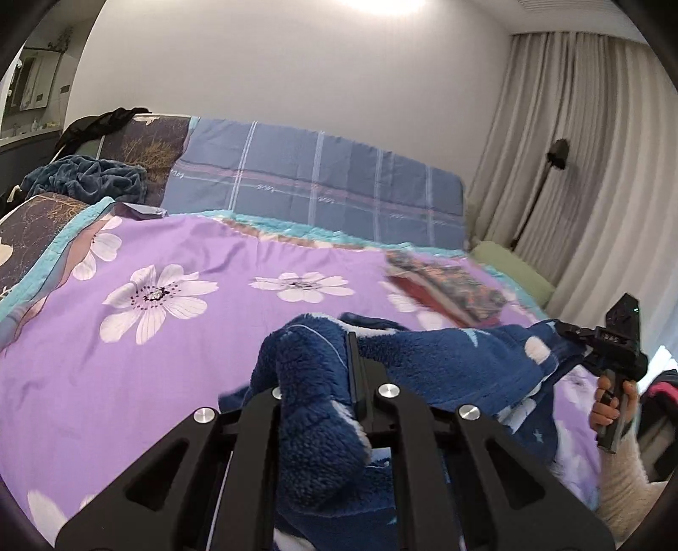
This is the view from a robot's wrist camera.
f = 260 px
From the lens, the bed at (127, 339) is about 29.3 cm away.
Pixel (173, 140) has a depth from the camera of 85.8 cm.
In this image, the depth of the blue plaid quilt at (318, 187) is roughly 104.7 cm.
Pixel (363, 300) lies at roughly 54.9 cm from the camera.
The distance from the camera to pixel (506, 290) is 92.1 cm.
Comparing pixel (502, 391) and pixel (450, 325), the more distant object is pixel (450, 325).
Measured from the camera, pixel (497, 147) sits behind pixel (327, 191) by 31.0 cm.
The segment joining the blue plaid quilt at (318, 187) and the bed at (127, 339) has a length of 91.9 cm.
